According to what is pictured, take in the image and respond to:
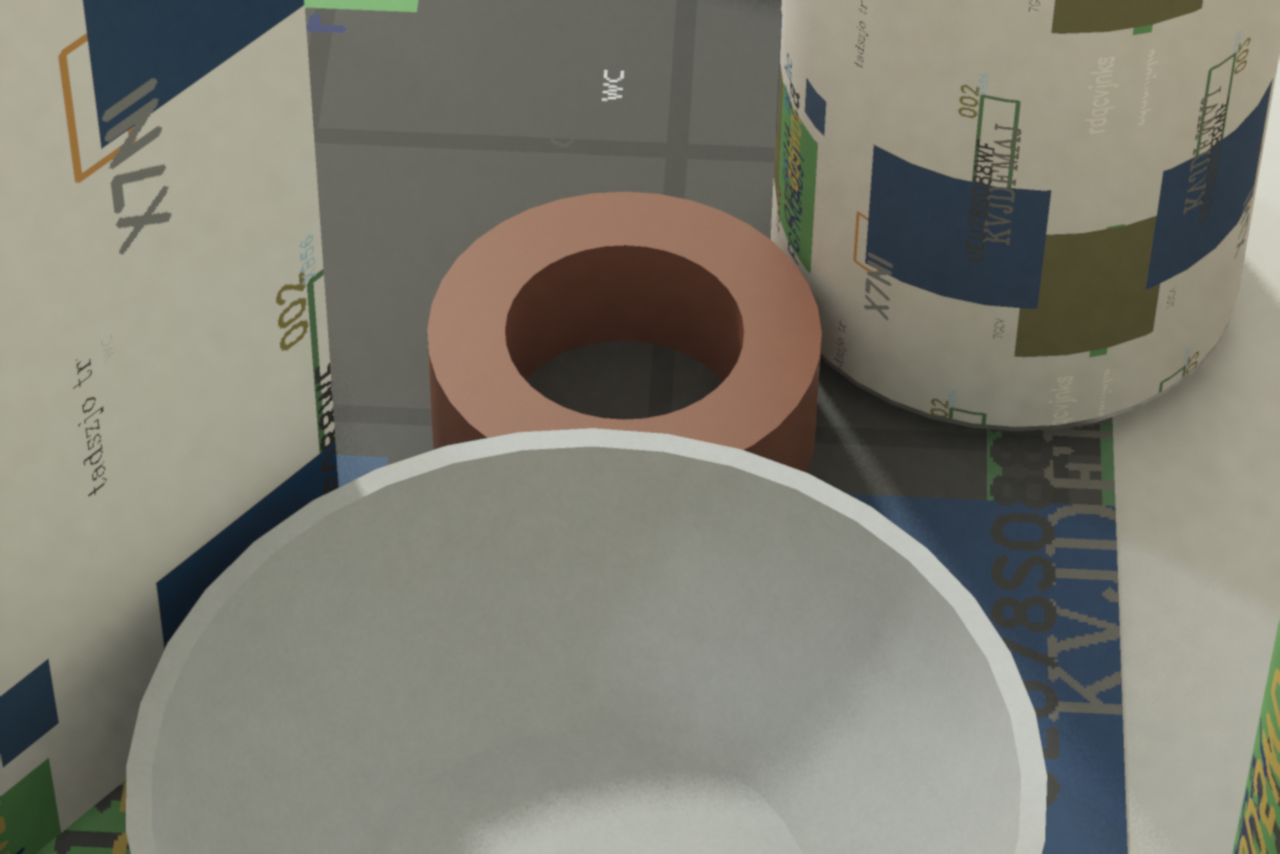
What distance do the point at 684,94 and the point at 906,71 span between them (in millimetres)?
95

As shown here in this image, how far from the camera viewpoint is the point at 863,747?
500 mm

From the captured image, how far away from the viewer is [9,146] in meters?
0.42

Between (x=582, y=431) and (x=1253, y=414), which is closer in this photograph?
(x=582, y=431)

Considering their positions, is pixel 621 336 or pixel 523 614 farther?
pixel 621 336

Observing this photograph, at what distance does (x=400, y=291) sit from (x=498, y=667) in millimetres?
77

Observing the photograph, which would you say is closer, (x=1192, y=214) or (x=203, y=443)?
(x=203, y=443)

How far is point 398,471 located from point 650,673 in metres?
0.04

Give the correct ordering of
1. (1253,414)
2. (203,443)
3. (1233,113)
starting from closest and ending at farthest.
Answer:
(203,443)
(1233,113)
(1253,414)

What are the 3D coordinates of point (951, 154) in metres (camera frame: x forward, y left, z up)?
(0.511, -0.040, 0.035)

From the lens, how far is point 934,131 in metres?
0.51

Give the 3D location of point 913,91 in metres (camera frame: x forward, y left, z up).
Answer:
(0.507, -0.034, 0.042)

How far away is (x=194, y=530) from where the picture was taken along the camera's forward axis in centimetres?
49.2

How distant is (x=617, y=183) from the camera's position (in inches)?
22.99

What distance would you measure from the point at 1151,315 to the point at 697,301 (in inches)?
2.45

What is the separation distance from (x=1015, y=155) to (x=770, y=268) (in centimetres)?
5.0

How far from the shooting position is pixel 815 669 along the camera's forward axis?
1.658 ft

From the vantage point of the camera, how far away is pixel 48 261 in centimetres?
44.0

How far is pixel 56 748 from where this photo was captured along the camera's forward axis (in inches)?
19.43

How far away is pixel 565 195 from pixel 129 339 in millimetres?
133

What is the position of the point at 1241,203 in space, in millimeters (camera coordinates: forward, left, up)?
(537, -80, 30)

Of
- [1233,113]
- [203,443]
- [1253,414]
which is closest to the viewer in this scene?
[203,443]

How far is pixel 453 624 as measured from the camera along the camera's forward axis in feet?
1.67
